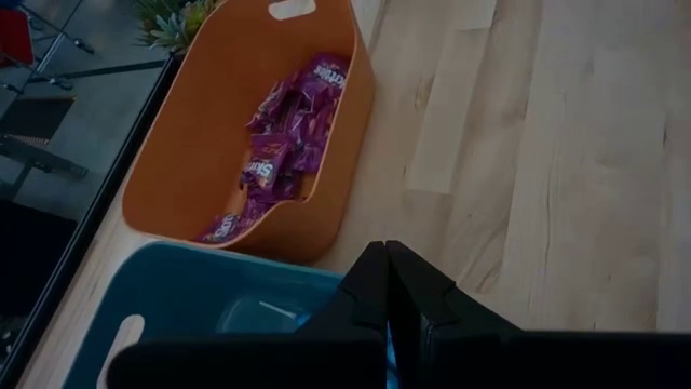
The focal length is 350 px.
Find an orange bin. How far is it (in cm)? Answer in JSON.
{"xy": [251, 49], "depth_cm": 40.7}
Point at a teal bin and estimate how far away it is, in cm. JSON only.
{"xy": [200, 292], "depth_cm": 32.9}
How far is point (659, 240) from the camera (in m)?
0.230
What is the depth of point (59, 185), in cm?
247.6
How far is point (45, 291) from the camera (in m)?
0.503
